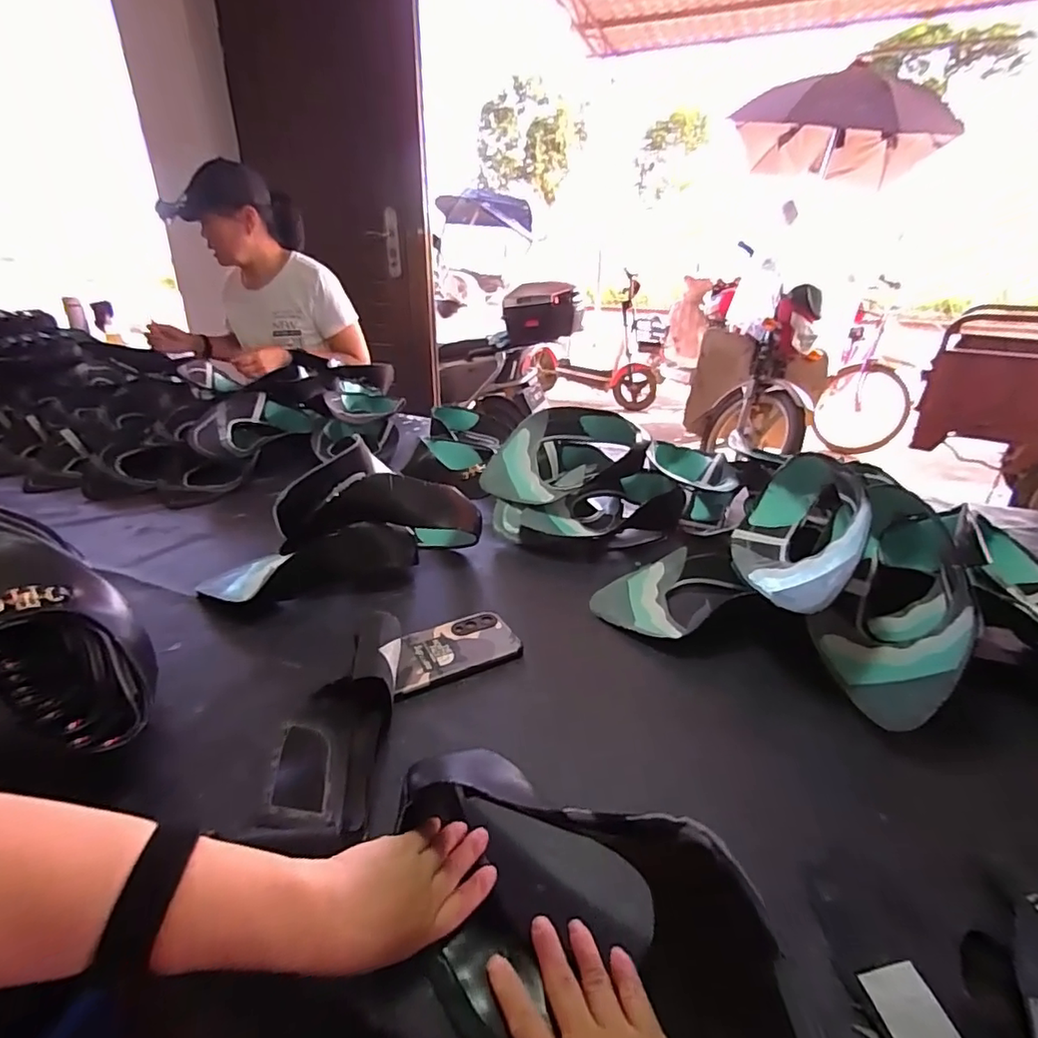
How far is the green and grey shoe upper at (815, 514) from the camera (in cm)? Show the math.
Opposite edges: (851, 469), (761, 596)
Physical span across the view ≈ 17.7 cm
Apparent span = √((851 - 761)² + (596 - 469)²) = 156 px
Focal length ≈ 550 px
Depth = focal length × physical span / apparent span = 550 × 17.7 / 156 = 62.4 cm
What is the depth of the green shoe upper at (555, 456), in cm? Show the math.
Opposite edges: (480, 485), (646, 434)
Physical span across the view ≈ 27.2 cm
Apparent span = √((646 - 480)² + (485 - 434)²) = 174 px
Depth = focal length × physical span / apparent span = 550 × 27.2 / 174 = 86.0 cm
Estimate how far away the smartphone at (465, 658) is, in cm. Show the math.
Opposite edges: (394, 682), (520, 640)
Physical span across the view ≈ 13.9 cm
Apparent span = √((520 - 394)² + (682 - 640)²) = 133 px
Depth = focal length × physical span / apparent span = 550 × 13.9 / 133 = 57.5 cm
